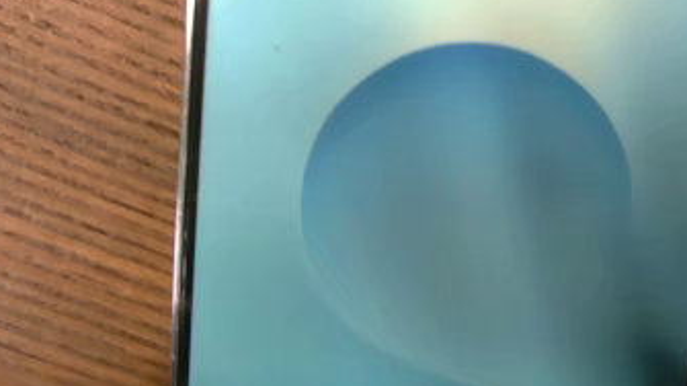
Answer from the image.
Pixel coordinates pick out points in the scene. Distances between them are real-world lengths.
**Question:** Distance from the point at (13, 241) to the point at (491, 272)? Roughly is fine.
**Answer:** 6 cm

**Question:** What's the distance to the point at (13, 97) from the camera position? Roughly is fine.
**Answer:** 9 cm from the camera.

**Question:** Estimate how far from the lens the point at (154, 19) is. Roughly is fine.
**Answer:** I'd say 9 cm.

